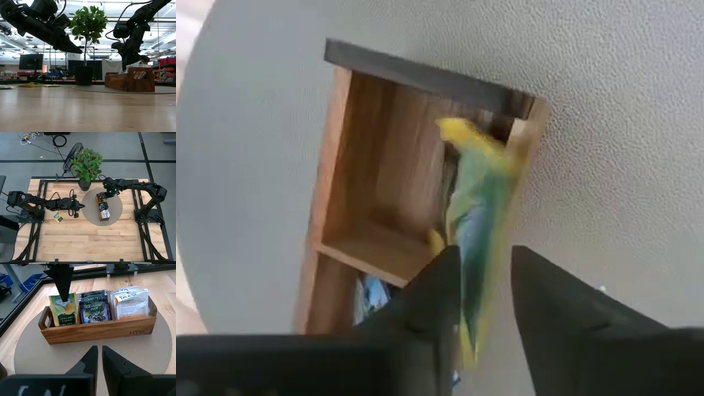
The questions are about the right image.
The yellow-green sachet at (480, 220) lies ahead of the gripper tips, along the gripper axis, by 0.9 inches.
